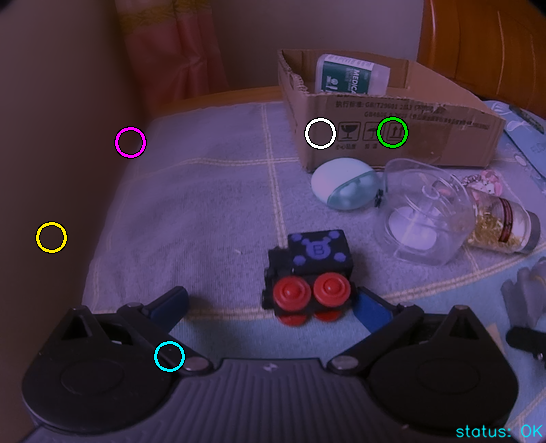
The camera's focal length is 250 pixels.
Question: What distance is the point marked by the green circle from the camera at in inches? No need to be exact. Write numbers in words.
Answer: eight inches

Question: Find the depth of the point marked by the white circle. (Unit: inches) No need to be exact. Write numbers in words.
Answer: eight inches

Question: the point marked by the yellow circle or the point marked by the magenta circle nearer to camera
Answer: the point marked by the yellow circle

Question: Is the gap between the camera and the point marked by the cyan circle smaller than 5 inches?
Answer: yes

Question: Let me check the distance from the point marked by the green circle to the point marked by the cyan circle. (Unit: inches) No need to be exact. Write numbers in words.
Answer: nine inches

